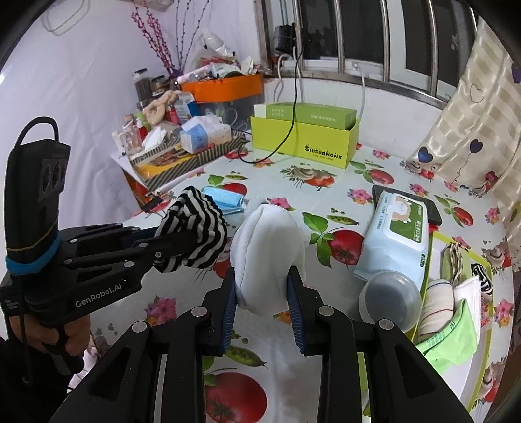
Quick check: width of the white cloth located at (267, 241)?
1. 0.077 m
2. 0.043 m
2
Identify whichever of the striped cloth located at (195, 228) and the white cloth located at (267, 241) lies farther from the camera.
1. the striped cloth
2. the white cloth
1
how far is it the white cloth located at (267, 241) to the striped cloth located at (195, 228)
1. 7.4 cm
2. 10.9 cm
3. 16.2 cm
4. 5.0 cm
1
